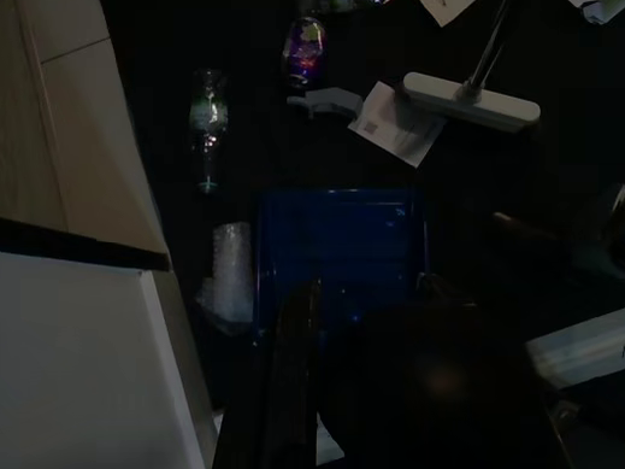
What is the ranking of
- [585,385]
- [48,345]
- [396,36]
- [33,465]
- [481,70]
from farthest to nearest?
[396,36], [585,385], [481,70], [48,345], [33,465]

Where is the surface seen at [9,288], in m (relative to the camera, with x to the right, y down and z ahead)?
(-0.241, 0.043, 0.398)

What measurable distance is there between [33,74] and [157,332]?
51.8 centimetres

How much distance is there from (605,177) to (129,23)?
769mm

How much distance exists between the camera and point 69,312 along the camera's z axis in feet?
1.523

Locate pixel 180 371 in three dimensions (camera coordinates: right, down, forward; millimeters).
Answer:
(-168, 174, 629)

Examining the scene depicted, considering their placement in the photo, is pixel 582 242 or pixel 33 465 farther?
pixel 582 242

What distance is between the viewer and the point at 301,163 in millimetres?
725

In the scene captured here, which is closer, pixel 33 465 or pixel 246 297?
pixel 33 465

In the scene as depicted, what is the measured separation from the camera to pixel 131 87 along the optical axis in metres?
0.786

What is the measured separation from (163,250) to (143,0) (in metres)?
0.418

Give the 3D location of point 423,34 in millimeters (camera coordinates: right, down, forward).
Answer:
(166, -301, 725)

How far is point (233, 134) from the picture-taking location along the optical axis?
745mm

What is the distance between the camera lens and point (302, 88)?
72.7 cm

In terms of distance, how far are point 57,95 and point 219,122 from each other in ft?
1.003

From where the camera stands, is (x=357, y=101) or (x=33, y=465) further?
(x=357, y=101)

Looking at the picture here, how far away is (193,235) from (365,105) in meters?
0.319

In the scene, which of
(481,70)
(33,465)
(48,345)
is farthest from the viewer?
(481,70)

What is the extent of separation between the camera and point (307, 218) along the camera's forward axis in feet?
2.315

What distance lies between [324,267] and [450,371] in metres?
0.615

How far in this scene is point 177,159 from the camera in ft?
2.472

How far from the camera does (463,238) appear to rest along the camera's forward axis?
2.235 feet

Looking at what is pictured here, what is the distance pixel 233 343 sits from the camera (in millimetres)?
695
